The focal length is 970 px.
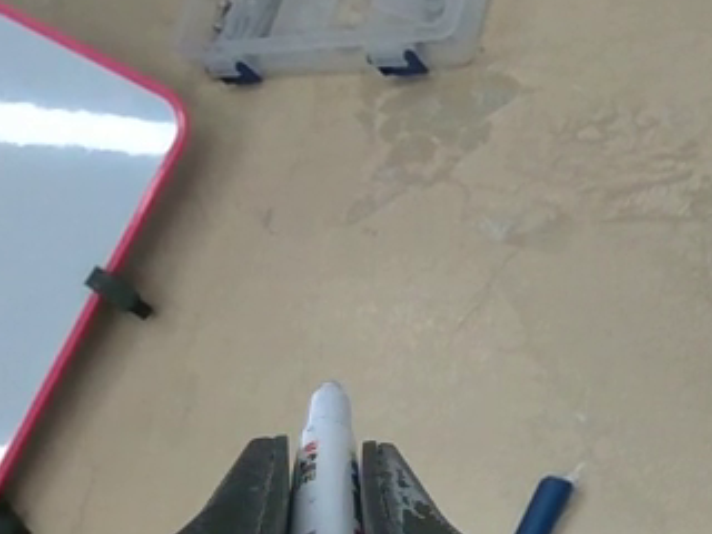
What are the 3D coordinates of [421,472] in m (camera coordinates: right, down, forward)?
(0.030, 0.096, 0.448)

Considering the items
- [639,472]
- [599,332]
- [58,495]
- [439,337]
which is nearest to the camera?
[639,472]

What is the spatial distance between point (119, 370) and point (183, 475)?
0.289ft

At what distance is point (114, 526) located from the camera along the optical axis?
1.729 ft

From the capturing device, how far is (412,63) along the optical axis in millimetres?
529

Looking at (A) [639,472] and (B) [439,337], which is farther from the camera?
(B) [439,337]

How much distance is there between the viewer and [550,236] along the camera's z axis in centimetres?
46.1

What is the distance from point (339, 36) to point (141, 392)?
0.231m

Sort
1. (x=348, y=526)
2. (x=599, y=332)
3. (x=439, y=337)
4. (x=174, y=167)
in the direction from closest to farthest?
(x=348, y=526) < (x=599, y=332) < (x=439, y=337) < (x=174, y=167)

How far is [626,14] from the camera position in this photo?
19.23 inches

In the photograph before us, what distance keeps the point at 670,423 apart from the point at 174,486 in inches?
10.32

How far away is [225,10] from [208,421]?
10.83 inches

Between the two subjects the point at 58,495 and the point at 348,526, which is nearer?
the point at 348,526

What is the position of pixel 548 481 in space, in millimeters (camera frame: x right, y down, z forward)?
(81, 91, 408)

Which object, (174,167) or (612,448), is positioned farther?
(174,167)

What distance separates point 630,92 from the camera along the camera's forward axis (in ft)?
1.539

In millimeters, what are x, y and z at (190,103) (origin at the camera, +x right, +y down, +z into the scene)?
(-108, -106, 629)

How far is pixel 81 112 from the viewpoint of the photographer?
0.568 meters

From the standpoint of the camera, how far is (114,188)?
0.563 meters

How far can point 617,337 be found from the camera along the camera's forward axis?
1.396ft

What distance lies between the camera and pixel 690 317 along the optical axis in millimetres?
413

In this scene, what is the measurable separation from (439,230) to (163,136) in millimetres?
179

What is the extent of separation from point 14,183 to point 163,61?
0.488 feet
